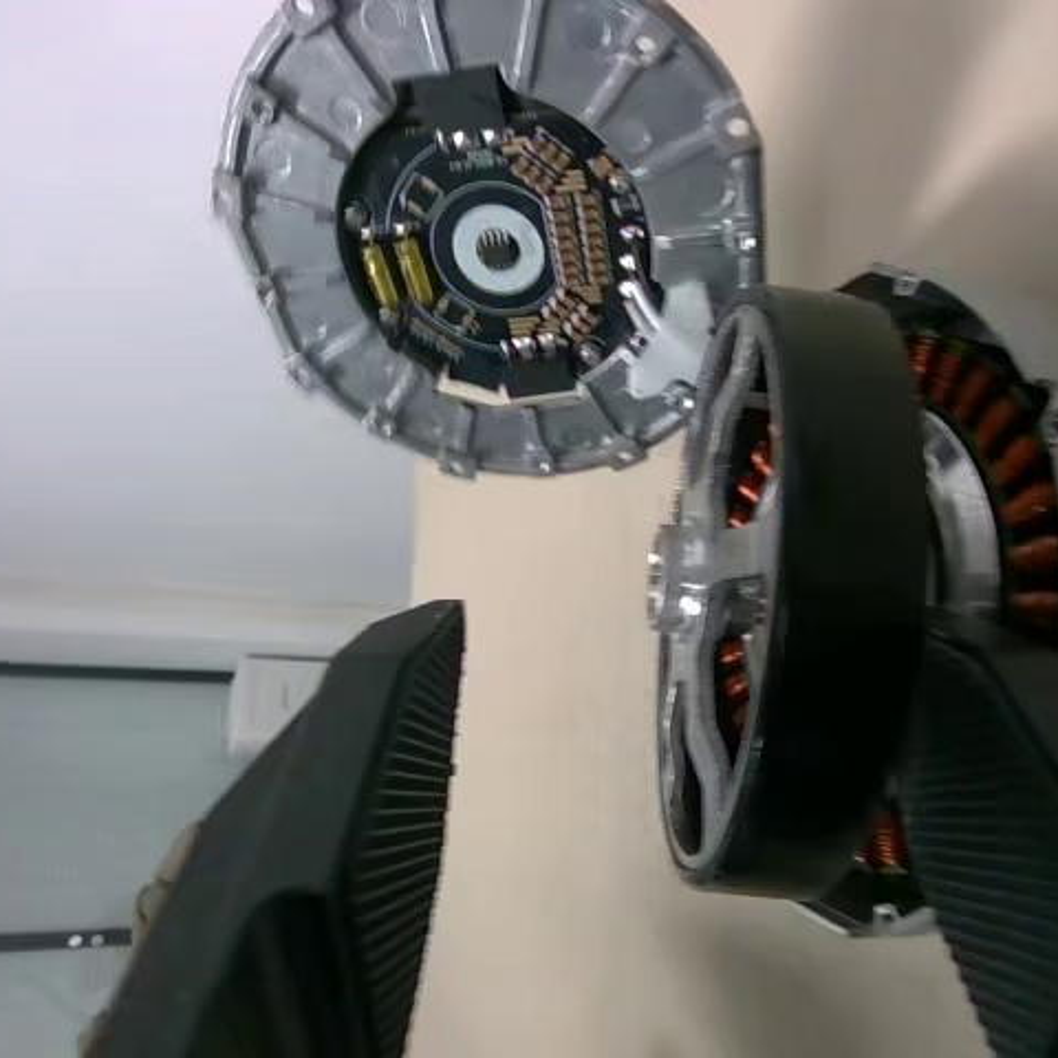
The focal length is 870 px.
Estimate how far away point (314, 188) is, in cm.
14.3
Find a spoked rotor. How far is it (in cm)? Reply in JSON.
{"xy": [785, 596], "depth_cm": 7.8}
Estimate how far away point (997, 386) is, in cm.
10.6
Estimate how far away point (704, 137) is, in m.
0.130
